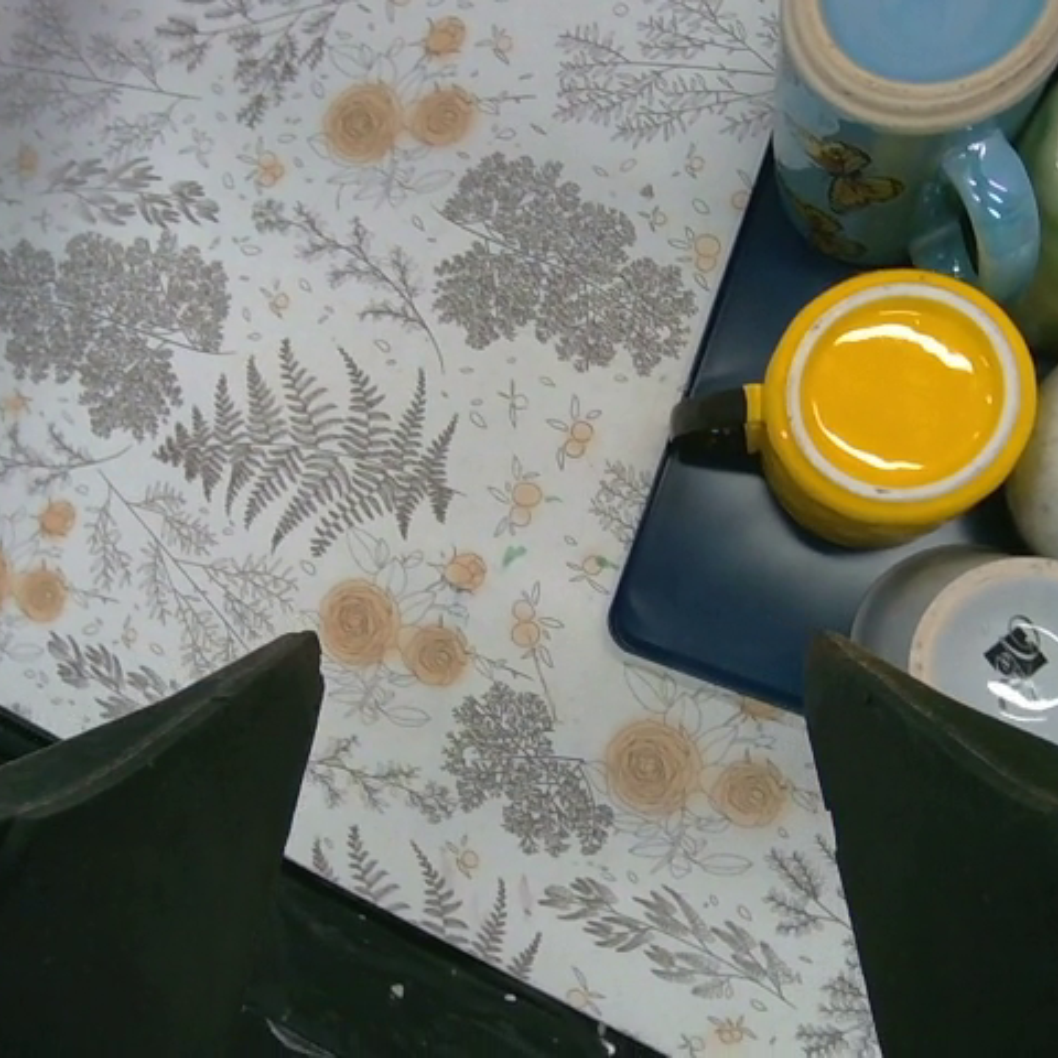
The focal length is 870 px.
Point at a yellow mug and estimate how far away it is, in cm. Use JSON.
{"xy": [891, 408], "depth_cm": 27.0}
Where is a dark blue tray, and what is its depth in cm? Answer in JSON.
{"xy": [726, 594], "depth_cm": 36.0}
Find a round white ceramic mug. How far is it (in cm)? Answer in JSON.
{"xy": [1030, 640], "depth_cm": 25.3}
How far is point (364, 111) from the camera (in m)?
0.411
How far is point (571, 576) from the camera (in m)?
0.376
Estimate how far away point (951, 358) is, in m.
0.266
